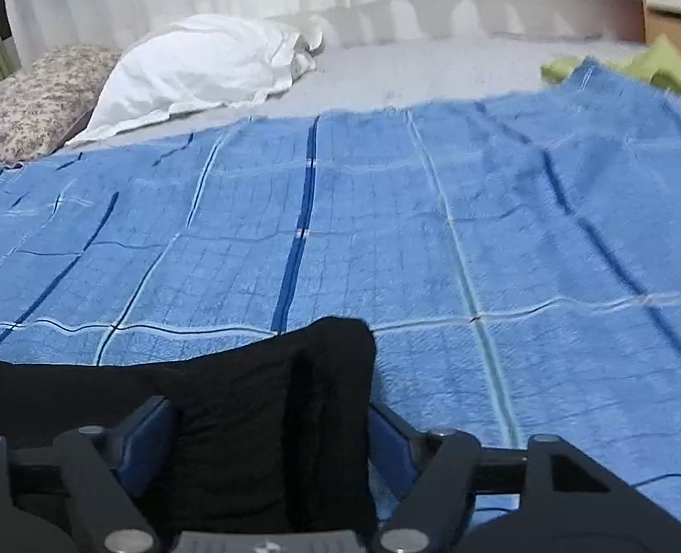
(1) Depth estimate for the spot at (134,33), please.
Solution: 128.9 cm
(2) distance from camera to the spot at (638,180)?
Solution: 31.7 cm
(3) how far between the spot at (134,33) and the spot at (643,438)
Solution: 161.5 cm
(4) camera-to-spot at (298,41) minus camera-to-spot at (643,438)?
Solution: 87.7 cm
(5) Compared with the spot at (393,55), is the spot at (199,26) closer to the camera?
Solution: yes
(6) If I'm looking through this camera, how far away is the spot at (464,352)?
Solution: 20.7 cm
(7) Give me the direct distance from the spot at (199,26) to the spot at (638,180).
Solution: 88.6 cm
